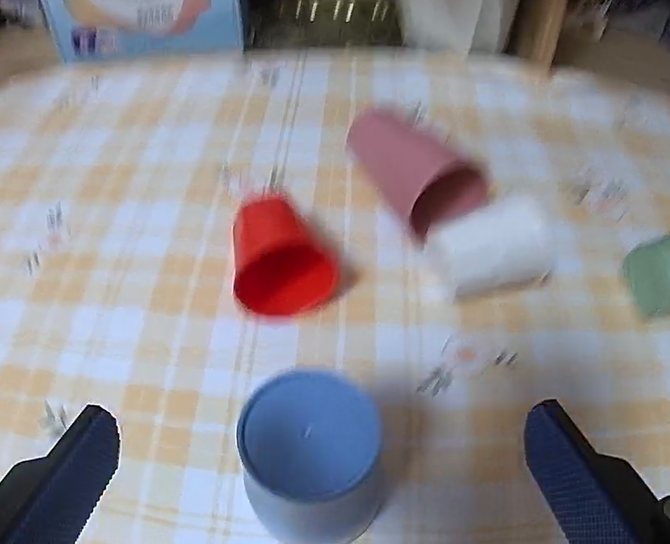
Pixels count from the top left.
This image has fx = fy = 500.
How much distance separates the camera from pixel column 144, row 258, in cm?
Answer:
That's 35.7 cm.
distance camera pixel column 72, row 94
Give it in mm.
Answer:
About 504 mm from the camera.
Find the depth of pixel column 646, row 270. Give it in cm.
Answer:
I'd estimate 31.2 cm.
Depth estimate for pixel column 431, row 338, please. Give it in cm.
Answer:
32.1 cm.
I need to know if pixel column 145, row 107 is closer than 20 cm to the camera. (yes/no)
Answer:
no
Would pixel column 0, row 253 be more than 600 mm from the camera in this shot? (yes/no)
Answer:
no
